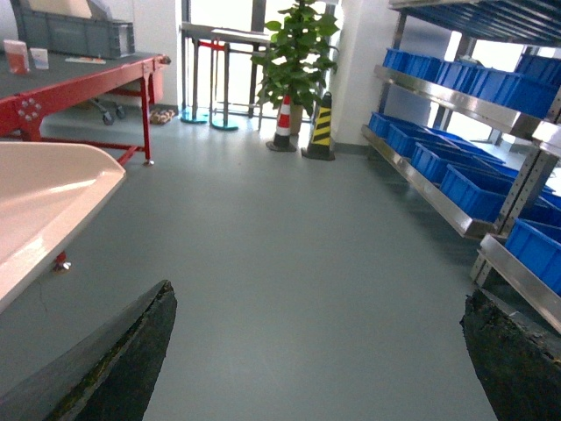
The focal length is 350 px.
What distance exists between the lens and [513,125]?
1645 millimetres

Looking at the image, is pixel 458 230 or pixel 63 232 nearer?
pixel 63 232

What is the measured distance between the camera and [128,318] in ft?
0.264

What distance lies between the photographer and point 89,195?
268 millimetres

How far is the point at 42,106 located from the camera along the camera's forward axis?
4.435ft

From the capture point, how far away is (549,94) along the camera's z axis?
168.8 cm

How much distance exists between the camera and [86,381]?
0.210 feet

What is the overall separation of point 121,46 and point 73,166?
2.605 metres

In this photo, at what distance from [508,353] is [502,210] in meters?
2.089

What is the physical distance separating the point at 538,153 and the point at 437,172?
2.228 feet

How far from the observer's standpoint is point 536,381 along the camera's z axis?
73mm

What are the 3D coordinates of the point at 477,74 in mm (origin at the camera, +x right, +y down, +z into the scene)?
(1072, -807, 1962)

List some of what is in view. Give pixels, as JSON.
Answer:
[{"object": "red-framed table", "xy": [79, 88]}]

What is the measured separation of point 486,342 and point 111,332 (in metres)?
0.089

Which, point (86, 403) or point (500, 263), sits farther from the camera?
point (500, 263)

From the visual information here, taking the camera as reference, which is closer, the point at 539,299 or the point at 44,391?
the point at 44,391

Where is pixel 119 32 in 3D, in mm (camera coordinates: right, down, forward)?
(-1128, -1254, 2354)

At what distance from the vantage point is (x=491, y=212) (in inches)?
77.24
